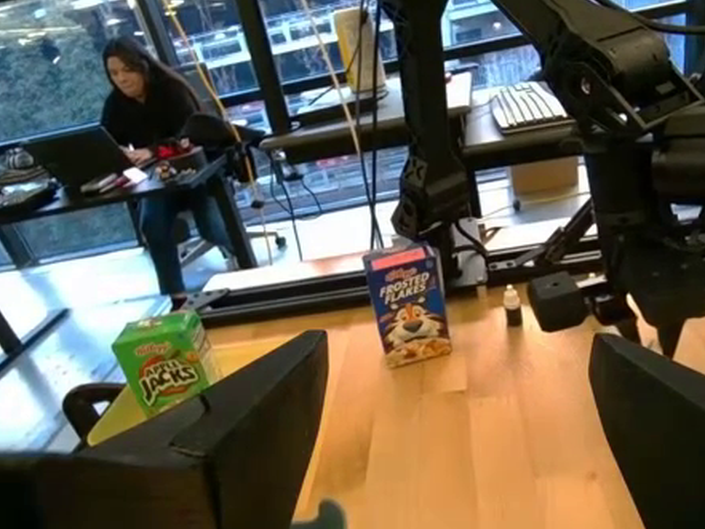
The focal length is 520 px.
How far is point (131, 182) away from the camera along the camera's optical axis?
2054 mm

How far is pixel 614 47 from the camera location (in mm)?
337

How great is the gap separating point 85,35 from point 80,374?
212.7 centimetres

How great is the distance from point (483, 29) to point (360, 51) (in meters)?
2.074

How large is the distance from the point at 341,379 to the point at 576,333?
26.2 centimetres

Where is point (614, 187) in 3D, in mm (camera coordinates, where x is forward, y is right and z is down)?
(369, 197, -58)

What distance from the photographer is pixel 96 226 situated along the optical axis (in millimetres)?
3835

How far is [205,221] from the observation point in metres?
2.652

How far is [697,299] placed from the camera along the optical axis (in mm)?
337

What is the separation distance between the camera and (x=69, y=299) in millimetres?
3421

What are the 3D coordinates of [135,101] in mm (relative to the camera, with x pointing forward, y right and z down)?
(2585, -1028, -778)

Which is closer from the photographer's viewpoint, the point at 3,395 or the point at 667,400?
the point at 667,400

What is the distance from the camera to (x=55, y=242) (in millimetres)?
3930

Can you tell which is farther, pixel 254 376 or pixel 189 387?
pixel 189 387

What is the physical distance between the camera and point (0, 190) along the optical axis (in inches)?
94.13

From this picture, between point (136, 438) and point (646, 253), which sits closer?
point (136, 438)

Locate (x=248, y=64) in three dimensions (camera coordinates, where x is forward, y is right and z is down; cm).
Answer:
(329.8, -63.6, -124.3)

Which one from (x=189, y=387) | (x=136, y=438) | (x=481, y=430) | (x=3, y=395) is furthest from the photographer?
(x=3, y=395)

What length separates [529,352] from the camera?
0.533 m

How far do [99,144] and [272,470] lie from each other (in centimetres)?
237.5

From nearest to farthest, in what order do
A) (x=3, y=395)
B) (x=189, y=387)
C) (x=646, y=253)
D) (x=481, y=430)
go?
(x=646, y=253)
(x=481, y=430)
(x=189, y=387)
(x=3, y=395)

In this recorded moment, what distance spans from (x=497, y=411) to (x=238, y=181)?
2.198 m

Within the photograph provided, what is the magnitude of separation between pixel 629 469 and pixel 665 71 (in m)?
0.359
